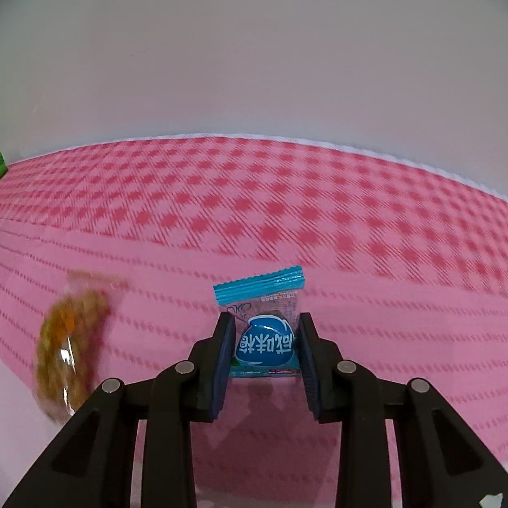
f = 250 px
Operator: Output the position of the small blue snack packet relative to the camera: x, y, z in m, axes x right, y down, z forward.
Robot: [-0.001, 0.022, 0.109]
Operator: What is the position of the blue candy in m, measured from the camera along the axes x right, y down, z forward?
Robot: [0.001, 0.036, 0.097]
